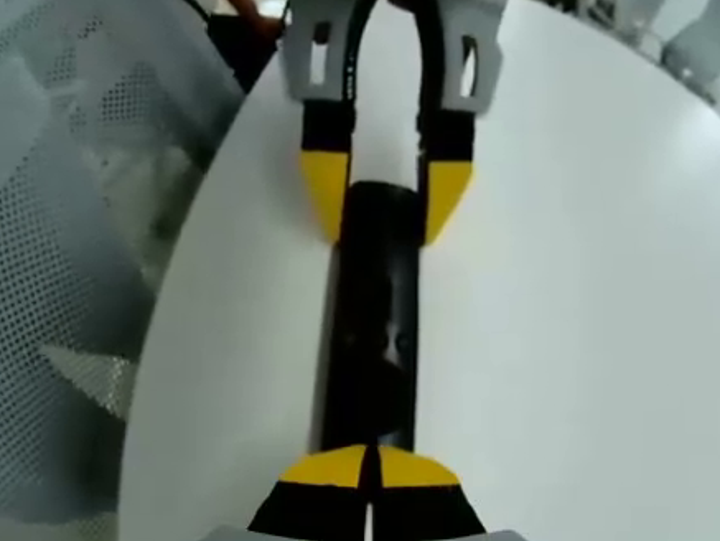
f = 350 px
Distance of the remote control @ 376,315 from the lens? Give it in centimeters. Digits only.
14.6

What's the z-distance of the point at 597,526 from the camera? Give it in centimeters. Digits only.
11.8

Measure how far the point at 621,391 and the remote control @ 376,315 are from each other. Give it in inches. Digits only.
6.1

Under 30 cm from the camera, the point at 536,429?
Yep.

